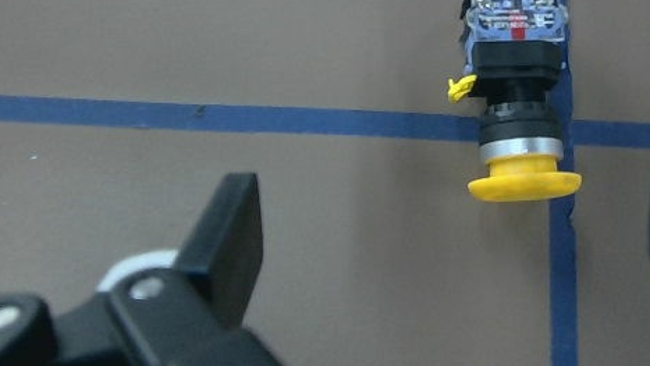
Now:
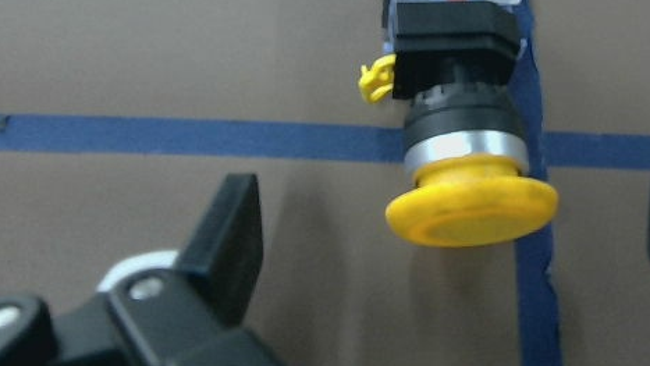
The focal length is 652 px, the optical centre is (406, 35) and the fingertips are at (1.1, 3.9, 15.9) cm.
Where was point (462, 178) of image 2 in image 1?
[521, 168]
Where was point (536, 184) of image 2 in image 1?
[569, 174]
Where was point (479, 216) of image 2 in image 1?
[530, 193]
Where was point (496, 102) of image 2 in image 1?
[545, 116]
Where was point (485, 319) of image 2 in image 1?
[527, 245]
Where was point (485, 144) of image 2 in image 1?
[536, 146]
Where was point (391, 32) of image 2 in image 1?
[471, 58]
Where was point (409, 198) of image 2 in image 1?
[486, 180]
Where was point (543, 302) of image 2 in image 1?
[566, 237]
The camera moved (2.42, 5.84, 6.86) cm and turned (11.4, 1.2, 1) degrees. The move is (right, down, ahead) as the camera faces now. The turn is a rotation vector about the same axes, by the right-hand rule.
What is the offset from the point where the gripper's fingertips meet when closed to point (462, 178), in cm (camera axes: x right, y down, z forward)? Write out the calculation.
Same point in image 1: (521, 168)
Lens distortion: small
Without the rotation = (521, 168) rotated by (-11.4, -1.2, -1) degrees = (517, 308)
Parallax in y = 308 - 178 = 130 px
Pixels from centre = 308 - 35 = 273 px
Depth = (focal length · move down - pixels from centre · move ahead) / parallax = (652 · 5.84 - 273 · 6.86) / 130 = (3807.68 - 1872.78) / 130 = 1934.9 / 130 = 14.9 cm
Right of the camera = (x - centre x) · depth / focal length = (462 - 406) · 14.9 / 652 = 1.3 cm
Down from the camera = (y - centre y) · depth / focal length = (178 - 35) · 14.9 / 652 = 3.3 cm
Offset = (right, down, depth) - fingertips = (1.3, 3.3, 14.9) - (1.1, 3.9, 15.9) = (0.2, -0.6, -1.0) cm
Is that point where the fingertips would close? yes
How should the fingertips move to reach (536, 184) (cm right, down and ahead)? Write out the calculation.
Same point in image 1: (569, 174)
Lens distortion: small
Without the rotation = (569, 174) rotated by (-11.4, -1.2, -1) degrees = (568, 313)
Parallax in y = 313 - 184 = 129 px
Pixels from centre = 313 - 35 = 278 px
Depth = (focal length · move down - pixels from centre · move ahead) / parallax = (652 · 5.84 - 278 · 6.86) / 129 = (3807.68 - 1907.08) / 129 = 1900.6 / 129 = 14.7 cm
Right of the camera = (x - centre x) · depth / focal length = (536 - 406) · 14.7 / 652 = 2.9 cm
Down from the camera = (y - centre y) · depth / focal length = (184 - 35) · 14.7 / 652 = 3.4 cm
Offset = (right, down, depth) - fingertips = (2.9, 3.4, 14.7) - (1.1, 3.9, 15.9) = (1.8, -0.5, -1.2) cm
Is that point where the fingertips would close? yes
